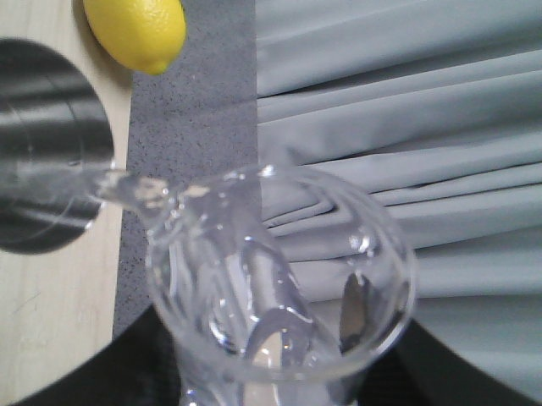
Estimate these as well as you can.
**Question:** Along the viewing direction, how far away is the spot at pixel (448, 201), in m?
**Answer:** approx. 0.540m

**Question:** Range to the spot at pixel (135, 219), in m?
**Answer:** approx. 0.366m

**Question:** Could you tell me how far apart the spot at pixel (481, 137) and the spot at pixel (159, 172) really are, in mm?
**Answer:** approx. 436mm

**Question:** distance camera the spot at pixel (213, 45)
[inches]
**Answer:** approx. 21.4in

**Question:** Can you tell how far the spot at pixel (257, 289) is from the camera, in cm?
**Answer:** approx. 9.2cm

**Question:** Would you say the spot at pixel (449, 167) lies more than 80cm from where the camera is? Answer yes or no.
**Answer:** no

